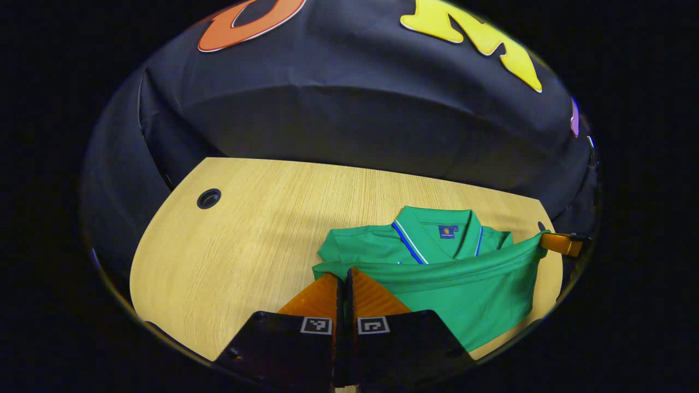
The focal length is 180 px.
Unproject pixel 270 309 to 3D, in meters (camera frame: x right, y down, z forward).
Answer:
(-0.085, 0.135, 0.144)

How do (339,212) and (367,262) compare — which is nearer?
(367,262)

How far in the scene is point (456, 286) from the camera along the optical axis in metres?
0.169

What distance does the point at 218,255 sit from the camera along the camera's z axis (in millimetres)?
183

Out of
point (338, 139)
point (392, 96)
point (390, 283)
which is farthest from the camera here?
point (338, 139)

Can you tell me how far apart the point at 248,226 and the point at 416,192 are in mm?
289

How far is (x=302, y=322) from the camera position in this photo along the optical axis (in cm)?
6.1

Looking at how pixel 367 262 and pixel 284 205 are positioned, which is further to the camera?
pixel 284 205

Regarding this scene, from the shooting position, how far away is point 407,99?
8.57 inches

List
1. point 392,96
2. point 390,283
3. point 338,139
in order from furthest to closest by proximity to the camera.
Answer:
point 338,139, point 392,96, point 390,283

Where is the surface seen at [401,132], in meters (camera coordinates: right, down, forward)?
(0.092, -0.134, 0.268)

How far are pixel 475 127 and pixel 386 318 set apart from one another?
345 millimetres

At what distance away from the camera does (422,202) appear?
286 mm

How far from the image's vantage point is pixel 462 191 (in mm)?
313

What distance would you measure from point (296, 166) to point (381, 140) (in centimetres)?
17.3

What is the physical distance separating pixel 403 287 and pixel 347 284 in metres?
0.094

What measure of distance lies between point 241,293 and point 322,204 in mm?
187

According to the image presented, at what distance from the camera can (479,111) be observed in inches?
7.87

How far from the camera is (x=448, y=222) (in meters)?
0.244

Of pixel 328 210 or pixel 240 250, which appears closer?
pixel 240 250

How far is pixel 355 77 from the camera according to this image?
20.0cm

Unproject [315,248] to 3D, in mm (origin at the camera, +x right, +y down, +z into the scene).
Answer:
(-40, 68, 213)

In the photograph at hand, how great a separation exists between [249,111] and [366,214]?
0.303m
